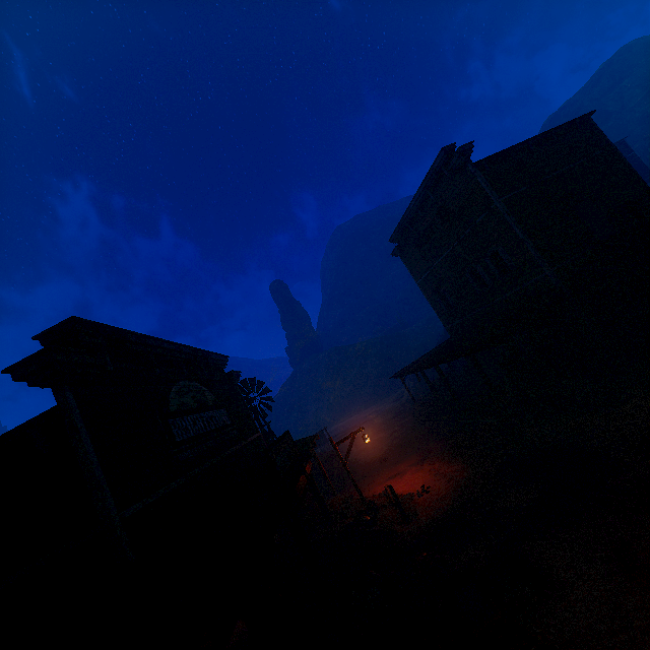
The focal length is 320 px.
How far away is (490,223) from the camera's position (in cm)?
1622

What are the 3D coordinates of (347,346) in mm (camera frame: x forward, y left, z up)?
(68625, -4825, -4611)

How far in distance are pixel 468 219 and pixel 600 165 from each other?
6.90 meters

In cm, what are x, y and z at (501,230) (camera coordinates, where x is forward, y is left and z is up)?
(1579, -856, 461)

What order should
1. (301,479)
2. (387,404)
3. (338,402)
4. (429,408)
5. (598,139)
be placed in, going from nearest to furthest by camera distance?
(301,479) → (598,139) → (429,408) → (387,404) → (338,402)

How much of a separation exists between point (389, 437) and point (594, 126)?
2243cm

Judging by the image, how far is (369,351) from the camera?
60.8 meters

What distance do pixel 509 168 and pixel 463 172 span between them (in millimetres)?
2104

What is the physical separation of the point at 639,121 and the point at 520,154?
225 feet

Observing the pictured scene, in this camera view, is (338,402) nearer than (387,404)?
No

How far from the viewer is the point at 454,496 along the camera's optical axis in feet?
36.7

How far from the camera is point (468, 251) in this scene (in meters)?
18.4

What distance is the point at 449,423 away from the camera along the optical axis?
64.5ft

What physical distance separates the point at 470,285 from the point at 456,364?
13.7 m

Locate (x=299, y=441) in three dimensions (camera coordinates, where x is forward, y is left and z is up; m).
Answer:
(14.37, 1.14, -5.14)

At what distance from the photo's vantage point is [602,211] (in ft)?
52.2

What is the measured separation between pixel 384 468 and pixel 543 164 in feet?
58.4

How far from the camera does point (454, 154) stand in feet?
51.7

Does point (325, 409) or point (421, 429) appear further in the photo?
point (325, 409)

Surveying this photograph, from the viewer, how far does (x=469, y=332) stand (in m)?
19.8

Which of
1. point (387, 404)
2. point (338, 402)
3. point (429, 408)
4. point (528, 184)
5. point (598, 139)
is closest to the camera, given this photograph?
point (528, 184)

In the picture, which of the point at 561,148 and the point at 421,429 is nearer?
the point at 561,148

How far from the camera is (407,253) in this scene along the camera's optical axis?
24.1 m
